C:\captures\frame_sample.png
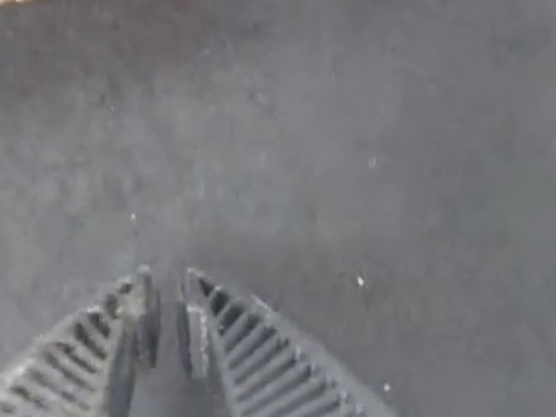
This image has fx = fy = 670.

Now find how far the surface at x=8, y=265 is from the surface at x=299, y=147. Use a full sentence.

The distance from the surface at x=299, y=147 to the surface at x=8, y=265 is 0.067 m.

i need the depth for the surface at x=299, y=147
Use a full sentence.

The distance from the camera to the surface at x=299, y=147 is 0.150 m.

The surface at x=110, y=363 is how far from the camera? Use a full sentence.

The estimated depth of the surface at x=110, y=363 from the camera is 0.101 m.

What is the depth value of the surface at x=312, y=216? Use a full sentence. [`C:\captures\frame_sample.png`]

As far as I can tell, the surface at x=312, y=216 is 0.147 m from the camera.

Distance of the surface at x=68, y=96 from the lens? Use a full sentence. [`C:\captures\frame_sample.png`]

The camera's distance to the surface at x=68, y=96 comes out to 0.145 m.

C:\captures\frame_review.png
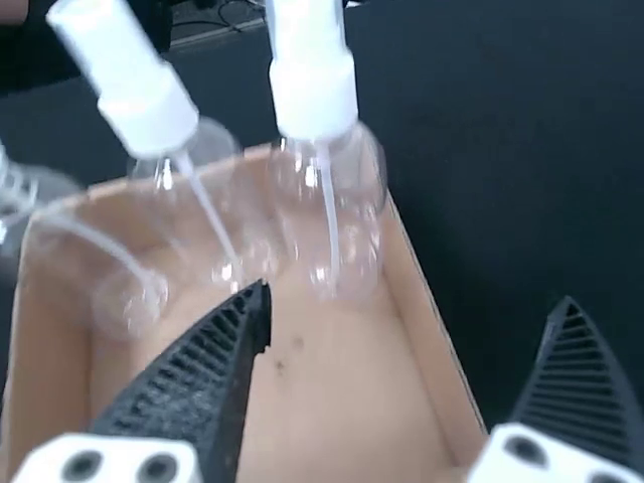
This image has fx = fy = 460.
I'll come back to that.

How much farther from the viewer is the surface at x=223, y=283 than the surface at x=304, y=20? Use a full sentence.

Seen from the camera, the surface at x=223, y=283 lies further off than the surface at x=304, y=20 by about 0.112 m.

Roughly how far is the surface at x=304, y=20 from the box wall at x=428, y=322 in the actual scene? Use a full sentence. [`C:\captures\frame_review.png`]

The distance from the surface at x=304, y=20 to the box wall at x=428, y=322 is 0.118 m.

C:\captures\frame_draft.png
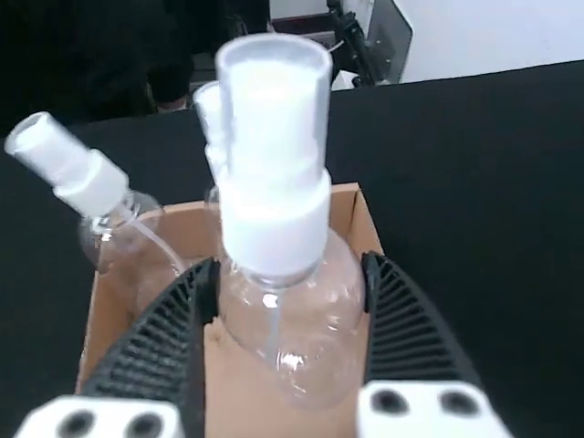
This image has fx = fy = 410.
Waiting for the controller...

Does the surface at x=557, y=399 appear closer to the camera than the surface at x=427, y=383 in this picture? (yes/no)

no

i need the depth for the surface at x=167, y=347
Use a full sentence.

The camera is separated from the surface at x=167, y=347 by 0.096 m.

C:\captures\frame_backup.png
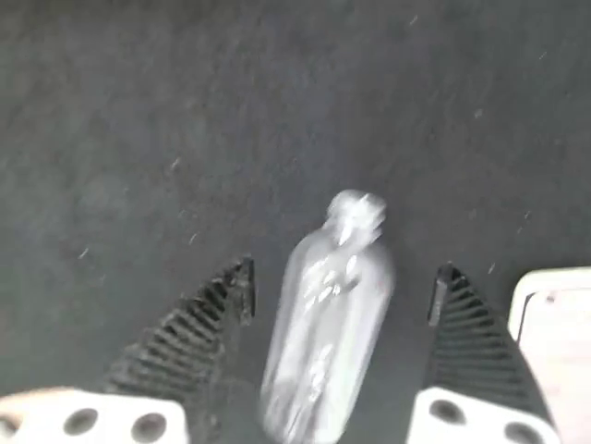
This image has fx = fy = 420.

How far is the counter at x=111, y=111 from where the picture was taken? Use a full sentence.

The counter at x=111, y=111 is at a depth of 0.163 m.

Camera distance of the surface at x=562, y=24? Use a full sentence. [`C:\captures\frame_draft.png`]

The z-distance from the camera to the surface at x=562, y=24 is 0.584 m.

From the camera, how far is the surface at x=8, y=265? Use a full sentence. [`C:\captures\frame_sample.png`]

As far as I can tell, the surface at x=8, y=265 is 0.136 m from the camera.

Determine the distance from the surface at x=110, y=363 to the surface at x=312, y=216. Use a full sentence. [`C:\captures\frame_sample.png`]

The surface at x=312, y=216 lies at a distance from the surface at x=110, y=363 of about 0.061 m.

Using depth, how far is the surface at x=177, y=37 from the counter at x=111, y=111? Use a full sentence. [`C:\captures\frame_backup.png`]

Measured in 3D, the distance from the surface at x=177, y=37 to the counter at x=111, y=111 is 0.039 m.

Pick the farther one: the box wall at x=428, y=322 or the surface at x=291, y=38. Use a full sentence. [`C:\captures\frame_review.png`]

Ranking the box wall at x=428, y=322 and the surface at x=291, y=38 by depth, the farther comes out as the box wall at x=428, y=322.

